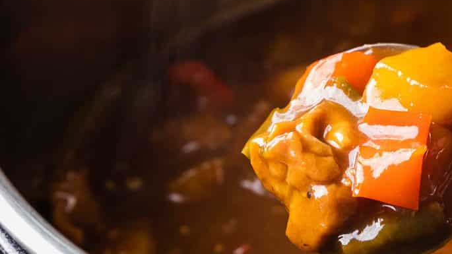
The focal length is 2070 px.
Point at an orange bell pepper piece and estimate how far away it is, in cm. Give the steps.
Location: (390, 158)
Edge pixels: (386, 202), (396, 111)
Apparent span = √((396 - 386)² + (202 - 111)²) = 92 px
True span ≈ 2.3 cm
Depth = focal length · true span / apparent span = 2070 · 2.3 / 92 = 51.8 cm
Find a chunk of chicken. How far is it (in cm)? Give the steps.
Location: (307, 169)
Edge pixels: (301, 115), (317, 249)
Apparent span = √((317 - 301)² + (249 - 115)²) = 135 px
True span ≈ 3.4 cm
Depth = focal length · true span / apparent span = 2070 · 3.4 / 135 = 52.1 cm
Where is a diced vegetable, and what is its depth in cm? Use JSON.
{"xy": [424, 84], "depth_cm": 52.5}
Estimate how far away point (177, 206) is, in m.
0.678
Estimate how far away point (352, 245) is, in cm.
52.9
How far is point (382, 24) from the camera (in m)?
0.746
